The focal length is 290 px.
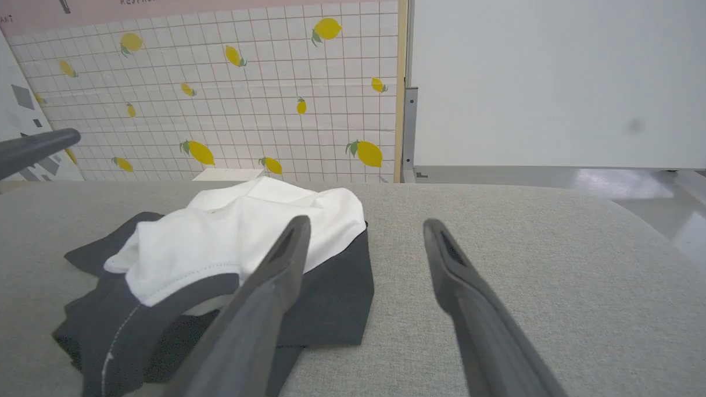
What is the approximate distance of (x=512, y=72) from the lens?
0.91 meters

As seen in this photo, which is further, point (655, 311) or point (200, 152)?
point (200, 152)

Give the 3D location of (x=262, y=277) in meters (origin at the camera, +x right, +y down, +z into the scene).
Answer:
(-0.025, 0.022, 0.081)

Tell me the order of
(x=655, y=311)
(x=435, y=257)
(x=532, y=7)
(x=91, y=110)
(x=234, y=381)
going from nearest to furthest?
(x=234, y=381), (x=435, y=257), (x=655, y=311), (x=532, y=7), (x=91, y=110)

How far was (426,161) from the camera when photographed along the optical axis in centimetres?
111.1

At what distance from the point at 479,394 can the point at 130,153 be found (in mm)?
1307

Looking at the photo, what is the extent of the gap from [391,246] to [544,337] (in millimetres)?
146

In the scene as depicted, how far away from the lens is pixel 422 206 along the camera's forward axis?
36.6 centimetres

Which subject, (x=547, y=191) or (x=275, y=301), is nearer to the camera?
(x=275, y=301)

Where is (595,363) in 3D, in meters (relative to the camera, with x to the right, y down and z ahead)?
(0.163, 0.111, 0.182)

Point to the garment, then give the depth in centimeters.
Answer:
(240, 234), 20.3 centimeters

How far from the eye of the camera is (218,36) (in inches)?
31.34

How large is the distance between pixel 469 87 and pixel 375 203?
776mm

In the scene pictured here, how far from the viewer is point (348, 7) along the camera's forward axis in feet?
2.38

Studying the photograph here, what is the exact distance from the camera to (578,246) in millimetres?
288

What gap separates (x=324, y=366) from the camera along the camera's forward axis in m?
0.20

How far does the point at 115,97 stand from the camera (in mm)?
927

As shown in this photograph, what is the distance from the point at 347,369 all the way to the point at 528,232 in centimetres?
24.4
